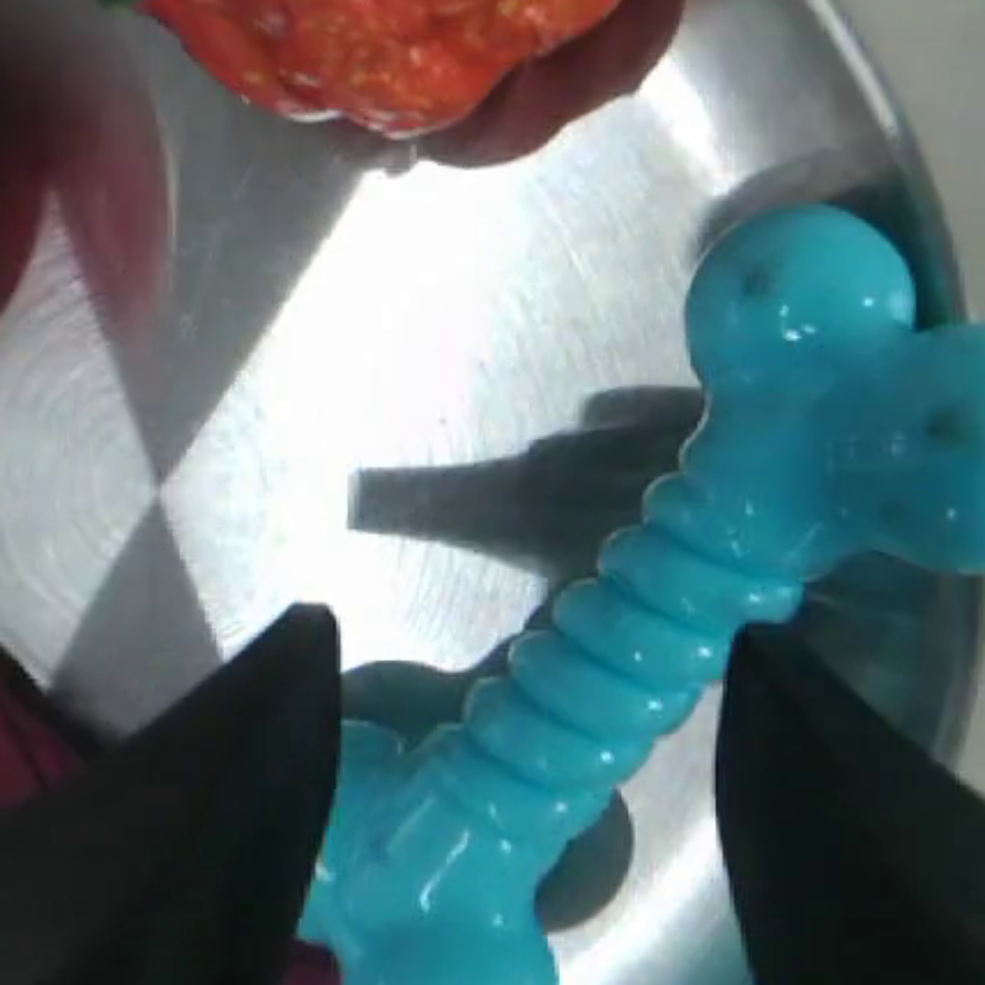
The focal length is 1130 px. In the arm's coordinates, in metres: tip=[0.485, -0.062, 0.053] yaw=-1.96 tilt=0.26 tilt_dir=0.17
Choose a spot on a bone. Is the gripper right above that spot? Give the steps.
Bone: at (696, 574)
Where the gripper would land: (549, 628)
Error right in the picture ≈ 0.019 m
Error up in the picture ≈ 0.010 m
Picture right, in the arm's axes = (cos(yaw), sin(yaw)) = (cos(-1.96), sin(-1.96)) = (-0.379, -0.925)
Picture up, in the arm's axes = (-sin(yaw), cos(yaw)) = (0.925, -0.379)
Move = error right * picture right + error up * picture up = 0.019 * (-0.379, -0.925) + 0.010 * (0.925, -0.379) = (0.002, -0.021) m
New position = tip + move = (0.485, -0.062) + (0.002, -0.021) = (0.487, -0.083) m
Length of the move = sqrt(0.002^2 + (-0.021)^2) = 0.021 m
Lined up (within 0.02 m)? 0.021 >= 0.02, so no
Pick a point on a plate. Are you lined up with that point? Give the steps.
Plate: at (307, 367)
Where the gripper would land: (549, 628)
Error right in the picture ≈ -0.044 m
Error up in the picture ≈ 0.031 m
Picture right, in the arm's axes = (cos(yaw), sin(yaw)) = (cos(-1.96), sin(-1.96)) = (-0.379, -0.925)
Picture up, in the arm's axes = (-sin(yaw), cos(yaw)) = (0.925, -0.379)
Move = error right * picture right + error up * picture up = -0.044 * (-0.379, -0.925) + 0.031 * (0.925, -0.379) = (0.045, 0.029) m
New position = tip + move = (0.485, -0.062) + (0.045, 0.029) = (0.530, -0.033) m
Length of the move = sqrt(0.045^2 + 0.029^2) = 0.054 m
Lined up (within 0.02 m)? 0.054 >= 0.02, so no
